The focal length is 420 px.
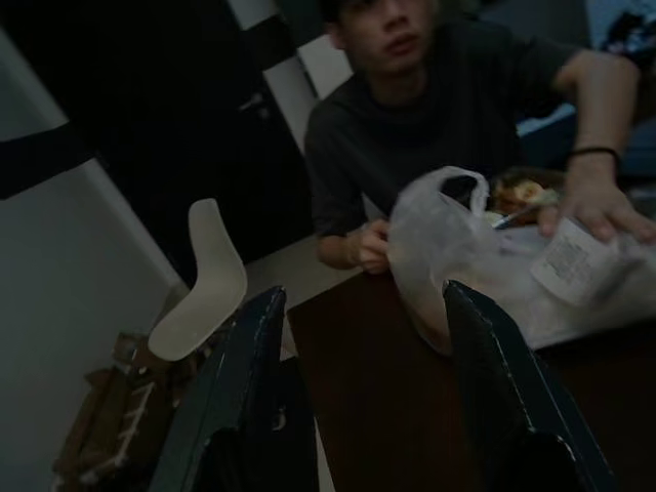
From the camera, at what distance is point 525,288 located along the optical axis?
36.6cm

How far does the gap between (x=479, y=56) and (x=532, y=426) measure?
766mm

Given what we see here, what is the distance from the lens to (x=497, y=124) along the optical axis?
2.471ft

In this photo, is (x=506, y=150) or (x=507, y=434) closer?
(x=507, y=434)

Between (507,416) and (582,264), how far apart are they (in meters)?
0.323

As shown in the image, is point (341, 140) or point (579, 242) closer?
point (579, 242)

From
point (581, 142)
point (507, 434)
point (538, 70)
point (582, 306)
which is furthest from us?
point (538, 70)

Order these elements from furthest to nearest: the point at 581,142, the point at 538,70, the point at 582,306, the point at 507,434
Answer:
the point at 538,70, the point at 581,142, the point at 582,306, the point at 507,434

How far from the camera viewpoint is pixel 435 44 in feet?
2.364

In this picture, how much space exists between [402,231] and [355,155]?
1.252 ft

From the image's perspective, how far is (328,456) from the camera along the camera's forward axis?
14.37 inches

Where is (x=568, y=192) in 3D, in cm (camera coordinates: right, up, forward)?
(23.8, 5.4, 42.0)

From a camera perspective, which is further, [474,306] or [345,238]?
[345,238]

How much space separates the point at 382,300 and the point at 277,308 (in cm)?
44.1

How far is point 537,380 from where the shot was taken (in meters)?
0.074

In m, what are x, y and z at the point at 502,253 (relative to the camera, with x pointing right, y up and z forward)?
(0.159, -0.008, 0.390)

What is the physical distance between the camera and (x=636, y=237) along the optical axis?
13.96 inches

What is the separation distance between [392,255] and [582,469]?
14.68 inches

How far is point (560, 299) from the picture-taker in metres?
0.355

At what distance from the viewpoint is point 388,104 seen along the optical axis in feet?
2.454

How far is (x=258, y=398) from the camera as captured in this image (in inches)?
3.06

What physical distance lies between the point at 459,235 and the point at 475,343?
0.334m

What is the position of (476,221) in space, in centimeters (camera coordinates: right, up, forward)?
(14.4, 2.3, 41.5)
